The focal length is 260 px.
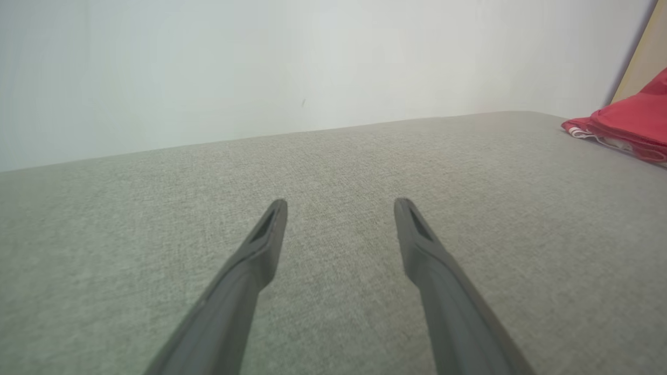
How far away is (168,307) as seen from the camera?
0.296 feet

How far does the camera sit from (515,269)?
114 mm

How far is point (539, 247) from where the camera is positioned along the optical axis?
0.126 metres

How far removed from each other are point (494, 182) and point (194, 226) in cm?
18.4

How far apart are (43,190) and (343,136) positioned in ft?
0.667

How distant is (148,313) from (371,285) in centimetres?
8.1

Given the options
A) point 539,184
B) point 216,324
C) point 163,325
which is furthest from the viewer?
point 539,184

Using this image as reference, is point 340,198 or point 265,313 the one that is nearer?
point 265,313

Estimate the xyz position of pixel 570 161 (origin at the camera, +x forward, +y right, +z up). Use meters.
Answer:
(0.212, 0.199, 0.022)

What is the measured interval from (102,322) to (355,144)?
0.181 metres

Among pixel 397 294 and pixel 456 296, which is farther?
pixel 397 294

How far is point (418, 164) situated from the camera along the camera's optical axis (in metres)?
0.190

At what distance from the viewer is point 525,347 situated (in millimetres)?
87

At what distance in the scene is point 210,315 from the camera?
0.060 m

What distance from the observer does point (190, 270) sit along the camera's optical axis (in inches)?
4.07

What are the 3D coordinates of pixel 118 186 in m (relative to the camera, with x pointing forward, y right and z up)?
(0.149, -0.125, 0.001)

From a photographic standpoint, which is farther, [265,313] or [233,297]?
[265,313]

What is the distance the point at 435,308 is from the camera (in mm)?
68

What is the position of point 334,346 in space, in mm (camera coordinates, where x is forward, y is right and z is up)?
(83, 0, -52)

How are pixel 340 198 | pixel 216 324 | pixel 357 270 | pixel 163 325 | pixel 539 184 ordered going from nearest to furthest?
pixel 216 324
pixel 163 325
pixel 357 270
pixel 340 198
pixel 539 184

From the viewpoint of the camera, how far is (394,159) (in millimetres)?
194

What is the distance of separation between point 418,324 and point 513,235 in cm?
8.0

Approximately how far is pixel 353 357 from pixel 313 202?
80 millimetres
